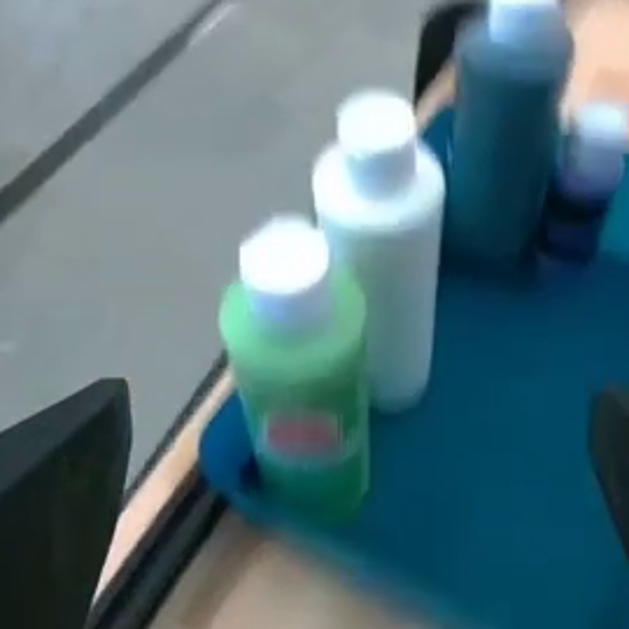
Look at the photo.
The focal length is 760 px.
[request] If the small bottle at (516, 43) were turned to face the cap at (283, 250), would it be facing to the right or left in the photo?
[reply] left
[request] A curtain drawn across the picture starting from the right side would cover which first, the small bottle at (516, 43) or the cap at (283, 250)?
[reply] the small bottle
